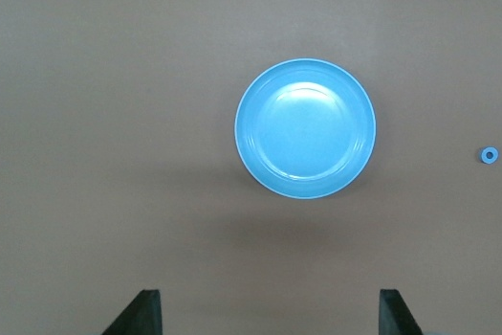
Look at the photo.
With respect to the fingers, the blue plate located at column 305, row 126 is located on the right.
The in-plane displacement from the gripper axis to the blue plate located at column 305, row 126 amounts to 2.5 centimeters to the right and 7.3 centimeters up.
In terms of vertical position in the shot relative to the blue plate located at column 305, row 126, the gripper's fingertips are further down.
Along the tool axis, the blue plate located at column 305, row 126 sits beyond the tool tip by 38.3 centimeters.
